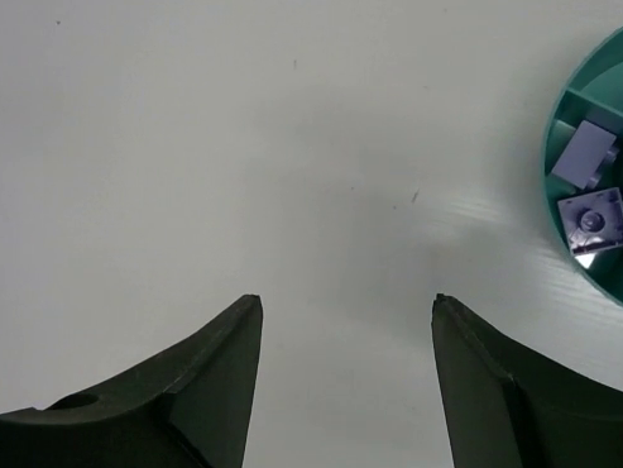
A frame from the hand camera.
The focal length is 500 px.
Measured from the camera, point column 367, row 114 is 35.1 cm away.
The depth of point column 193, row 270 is 40.9 cm.
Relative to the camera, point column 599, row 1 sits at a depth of 29.2 cm.
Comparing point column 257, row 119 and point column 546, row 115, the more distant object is point column 257, row 119.
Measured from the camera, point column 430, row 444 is 34.0 cm away.
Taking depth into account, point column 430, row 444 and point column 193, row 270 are 22.3 cm apart.
